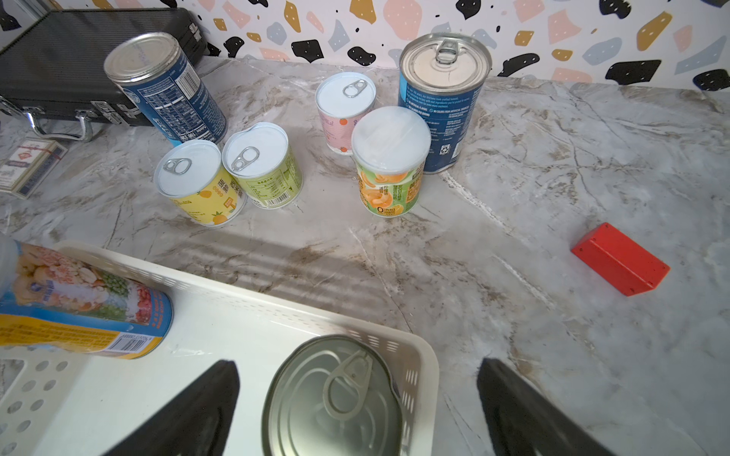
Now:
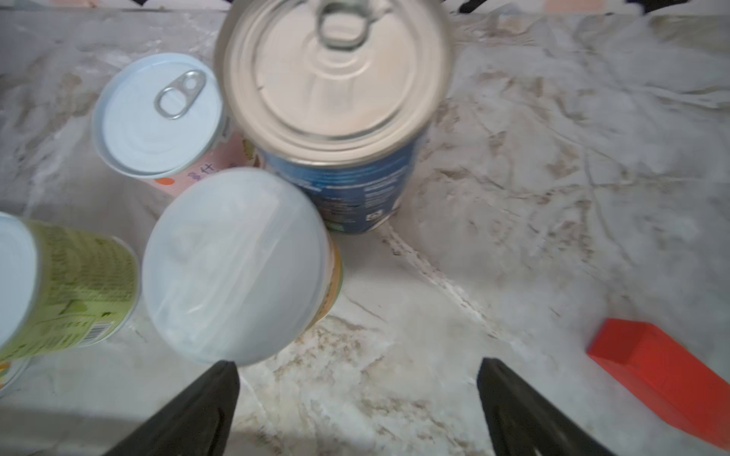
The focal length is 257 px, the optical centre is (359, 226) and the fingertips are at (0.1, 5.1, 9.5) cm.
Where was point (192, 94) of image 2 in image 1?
[360, 88]
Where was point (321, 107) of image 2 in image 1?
[435, 77]
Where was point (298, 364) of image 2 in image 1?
[388, 233]
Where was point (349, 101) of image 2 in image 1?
[447, 77]
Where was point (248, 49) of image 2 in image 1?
[410, 60]
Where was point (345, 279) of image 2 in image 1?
[419, 195]
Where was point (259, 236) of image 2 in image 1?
[403, 127]
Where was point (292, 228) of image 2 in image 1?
[417, 125]
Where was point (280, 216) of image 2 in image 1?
[412, 120]
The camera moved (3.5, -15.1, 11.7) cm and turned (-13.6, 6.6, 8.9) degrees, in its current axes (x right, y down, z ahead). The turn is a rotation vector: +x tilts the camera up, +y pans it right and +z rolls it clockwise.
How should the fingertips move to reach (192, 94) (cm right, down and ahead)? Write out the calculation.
Match in image 1: (360, 88)
Lens distortion: small
With the camera's turn undone = (360, 88) rotated by (13.6, -6.6, -8.9) degrees = (297, -2)
Disparity in x = 297 - 192 = 105 px
Pixels from centre = 297 - 359 = -62 px
Depth = (focal length × move right - pixels from centre × move ahead) / disparity = (257 × 3.5 - (-62) × 11.7) / 105 = (899.5 - (-725.4)) / 105 = 1624.9 / 105 = 15.5 cm
Right of the camera ≈ -10.1 cm
Down from the camera ≈ -7.4 cm
From the fingertips = (right, down, depth) - fingertips = (-10.1, -7.4, 15.5) - (0.1, 5.1, 9.5) = (-10.2, -12.5, 6.0) cm
Between the fingers? no
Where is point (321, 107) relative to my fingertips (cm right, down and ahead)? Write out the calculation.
Match in image 1: (435, 77)
Lens distortion: small, but non-square pixels can throw off triangulation
Estimated depth ≈ 9.1 cm
Right of the camera ≈ -1.4 cm
Down from the camera ≈ -3.9 cm
From the fingertips = (right, down, depth) - fingertips = (-1.4, -3.9, 9.1) - (0.1, 5.1, 9.5) = (-1.5, -9.0, -0.4) cm
Between the fingers? no
